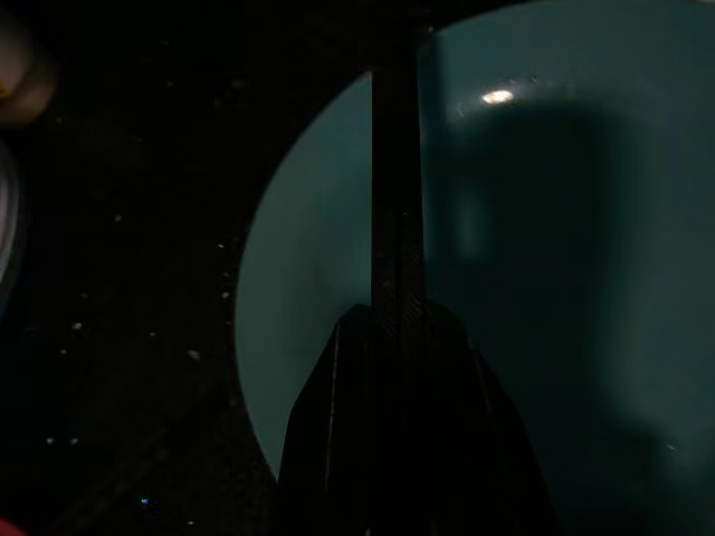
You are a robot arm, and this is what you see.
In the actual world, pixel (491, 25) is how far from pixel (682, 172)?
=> Approximately 0.088 metres.
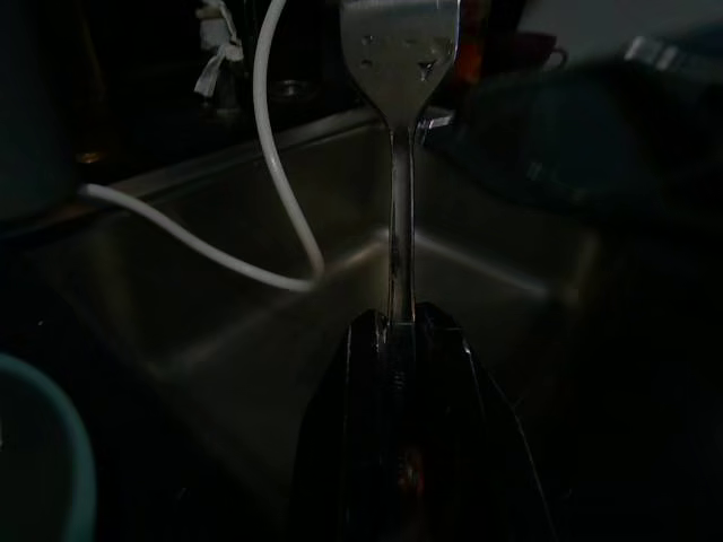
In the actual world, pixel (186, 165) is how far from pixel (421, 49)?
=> Approximately 0.398 metres.
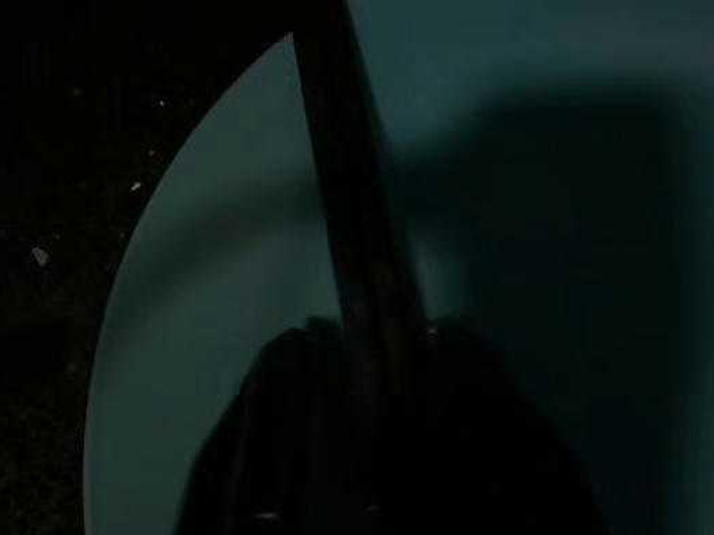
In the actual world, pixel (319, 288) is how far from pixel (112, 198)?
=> Approximately 0.066 metres.
